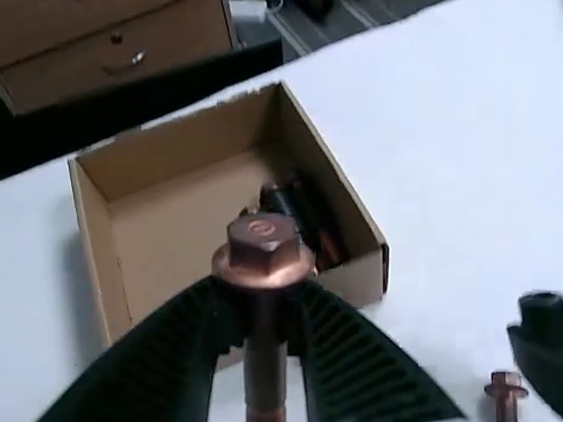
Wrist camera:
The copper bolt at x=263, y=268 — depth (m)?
0.122
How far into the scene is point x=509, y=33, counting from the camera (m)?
0.522
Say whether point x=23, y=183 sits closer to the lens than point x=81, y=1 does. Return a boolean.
true
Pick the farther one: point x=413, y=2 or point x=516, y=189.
point x=413, y=2
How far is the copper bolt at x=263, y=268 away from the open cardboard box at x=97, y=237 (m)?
0.301
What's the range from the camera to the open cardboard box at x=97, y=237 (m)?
0.393
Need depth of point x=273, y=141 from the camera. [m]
0.479
